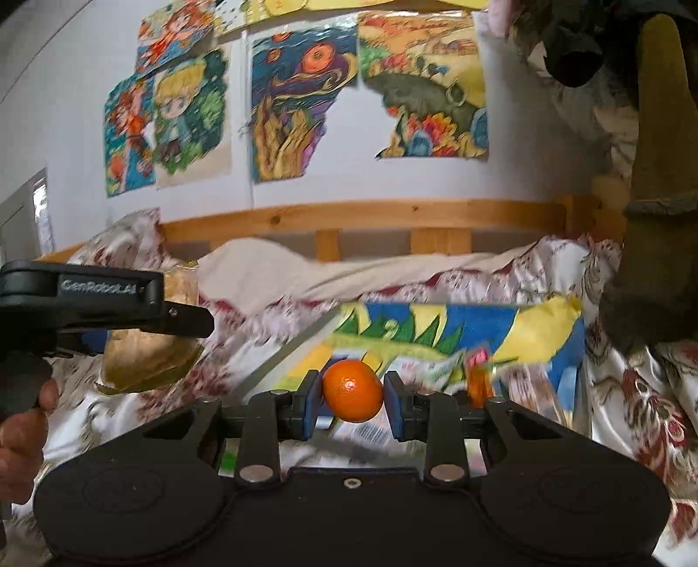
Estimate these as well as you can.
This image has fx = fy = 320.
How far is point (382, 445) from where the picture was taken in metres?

~0.238 meters

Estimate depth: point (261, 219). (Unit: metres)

~0.657 meters

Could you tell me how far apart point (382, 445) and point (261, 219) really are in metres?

~0.552 meters

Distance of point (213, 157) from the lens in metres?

~0.686 meters

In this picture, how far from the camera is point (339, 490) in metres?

~0.052 meters

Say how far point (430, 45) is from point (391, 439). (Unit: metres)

~0.722 meters

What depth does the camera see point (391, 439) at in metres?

~0.246 meters

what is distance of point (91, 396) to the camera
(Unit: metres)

~0.299 meters

